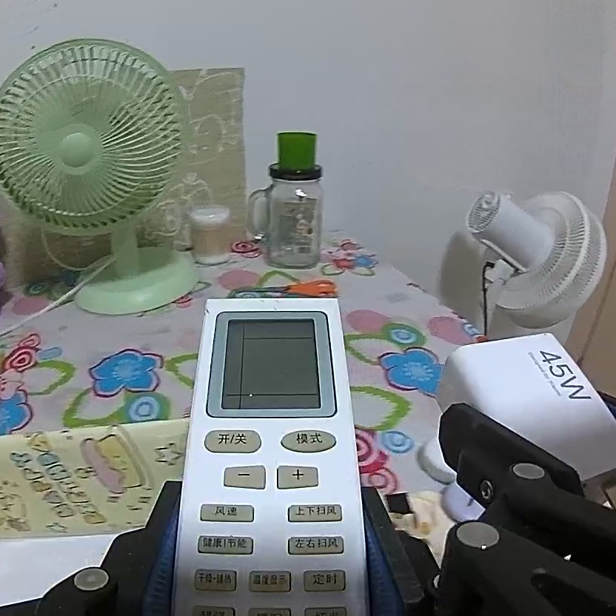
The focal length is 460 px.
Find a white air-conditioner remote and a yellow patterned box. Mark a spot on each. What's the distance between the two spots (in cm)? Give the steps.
White air-conditioner remote: pixel (269, 443), depth ≈ 11.4 cm
Yellow patterned box: pixel (26, 488), depth ≈ 23.9 cm
Gap across the image ≈ 15.2 cm
Depth gap = 23.9 − 11.4 = 12.5 cm
Distance = √(gap across the image² + depth gap²) = √(15.2² + 12.5²) = 19.7 cm
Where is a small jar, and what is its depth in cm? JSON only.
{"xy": [210, 231], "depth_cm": 62.3}
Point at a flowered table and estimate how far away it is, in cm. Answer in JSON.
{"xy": [114, 375], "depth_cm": 43.6}
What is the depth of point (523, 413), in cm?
11.3
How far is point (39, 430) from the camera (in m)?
0.372
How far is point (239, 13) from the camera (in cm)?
50.6
